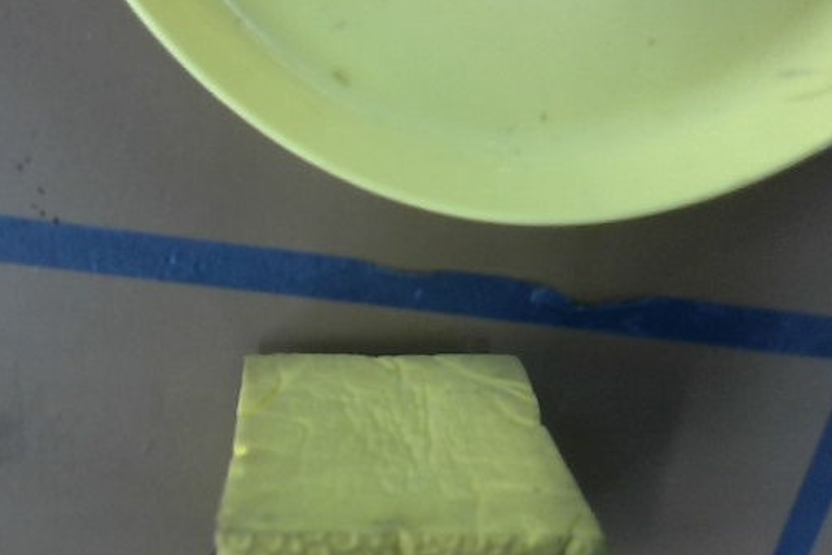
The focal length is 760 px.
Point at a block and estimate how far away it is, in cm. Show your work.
Location: (400, 519)
Endpoints: (218, 514), (593, 514)
Size in pixels = 593 - 218 = 375 px
Real size ≈ 5.9 cm
Distance = focal length · real size / size in pixels = 760 · 5.9 / 375 = 12.0 cm
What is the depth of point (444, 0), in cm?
14.1
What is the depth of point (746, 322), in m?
0.17
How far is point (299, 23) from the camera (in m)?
0.14
